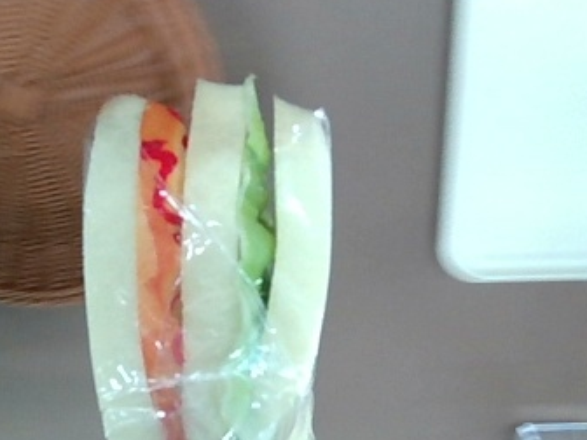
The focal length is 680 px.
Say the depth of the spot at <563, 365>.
About 58.3 centimetres
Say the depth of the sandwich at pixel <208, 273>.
About 12.8 centimetres
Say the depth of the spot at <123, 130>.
About 13.9 centimetres
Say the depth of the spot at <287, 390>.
About 12.6 centimetres
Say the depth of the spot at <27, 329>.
About 57.7 centimetres
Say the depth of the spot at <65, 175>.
About 50.7 centimetres
